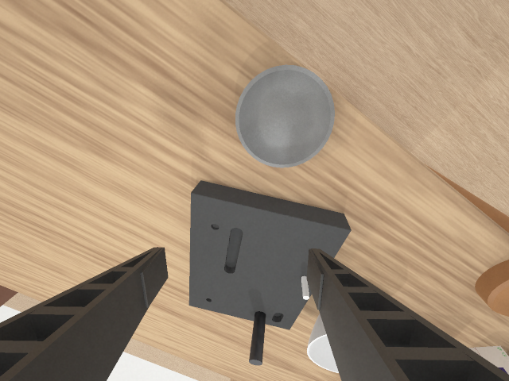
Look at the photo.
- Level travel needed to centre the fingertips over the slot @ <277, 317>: 0.223 meters
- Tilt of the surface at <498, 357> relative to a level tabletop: 90°
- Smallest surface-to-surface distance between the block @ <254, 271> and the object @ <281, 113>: 0.041 meters
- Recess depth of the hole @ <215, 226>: 0.003 meters
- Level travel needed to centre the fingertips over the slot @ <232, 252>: 0.098 meters
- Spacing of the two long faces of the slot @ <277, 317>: 0.013 meters
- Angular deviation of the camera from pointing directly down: 32°
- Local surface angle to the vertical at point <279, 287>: 90°
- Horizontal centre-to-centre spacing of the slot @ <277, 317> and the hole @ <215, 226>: 0.180 meters
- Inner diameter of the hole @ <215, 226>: 0.009 meters
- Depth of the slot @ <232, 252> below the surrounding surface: 0.009 meters
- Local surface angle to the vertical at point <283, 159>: 40°
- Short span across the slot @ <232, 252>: 0.014 meters
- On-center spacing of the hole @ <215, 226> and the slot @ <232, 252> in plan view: 0.041 meters
